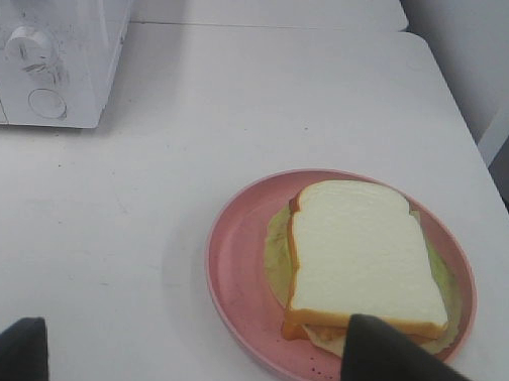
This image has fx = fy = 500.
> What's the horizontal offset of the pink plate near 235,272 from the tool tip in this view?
Around 4.0cm right.
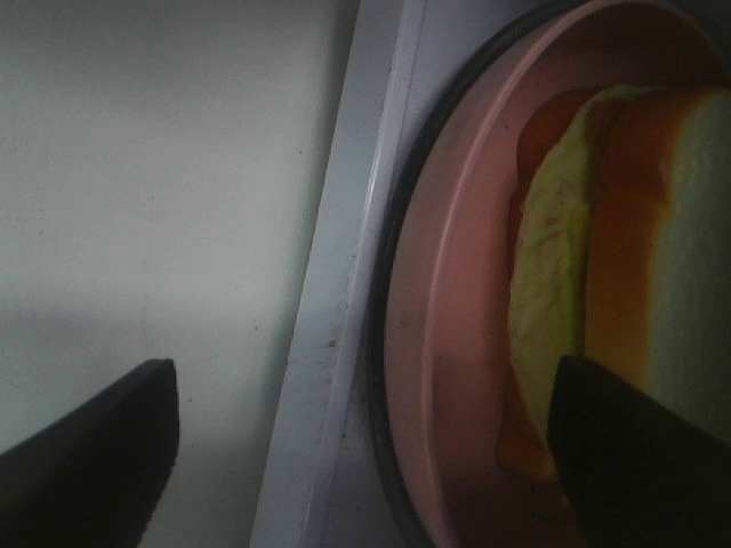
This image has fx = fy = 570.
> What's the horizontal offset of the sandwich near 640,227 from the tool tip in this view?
Around 7.8cm right.
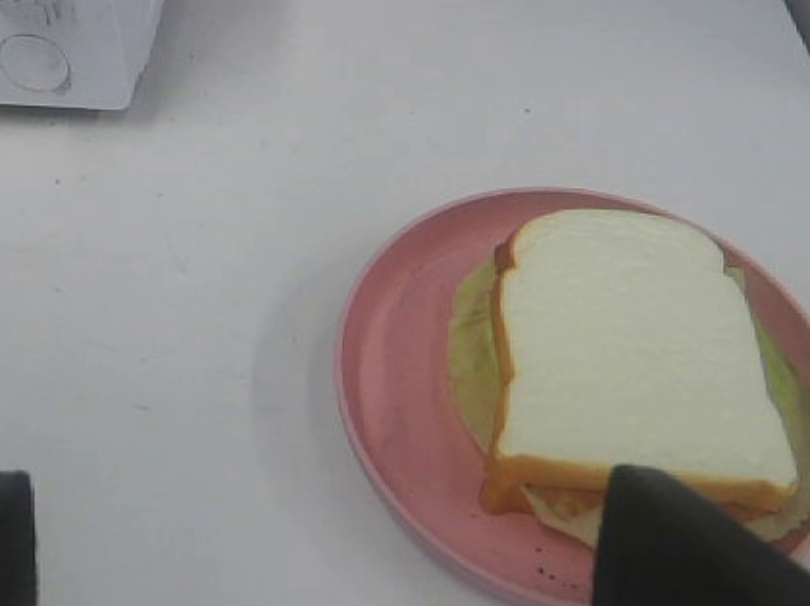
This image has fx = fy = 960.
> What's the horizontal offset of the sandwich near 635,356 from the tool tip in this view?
Around 13.0cm right.
